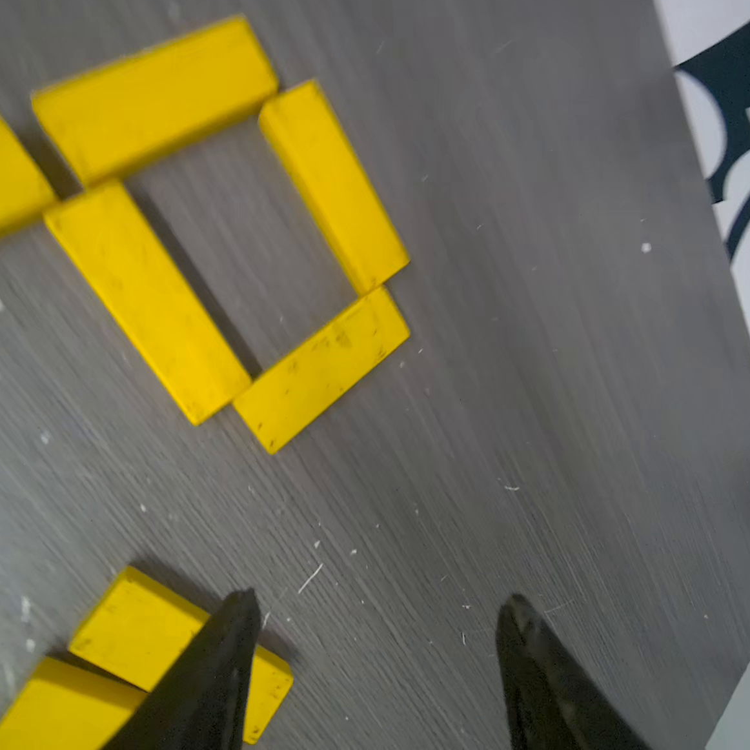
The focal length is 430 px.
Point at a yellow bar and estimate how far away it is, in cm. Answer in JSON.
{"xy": [131, 111], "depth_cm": 17.1}
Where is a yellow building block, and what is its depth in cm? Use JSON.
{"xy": [299, 122], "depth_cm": 19.9}
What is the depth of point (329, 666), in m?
0.218
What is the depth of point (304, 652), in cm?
21.2
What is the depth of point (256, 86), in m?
0.191
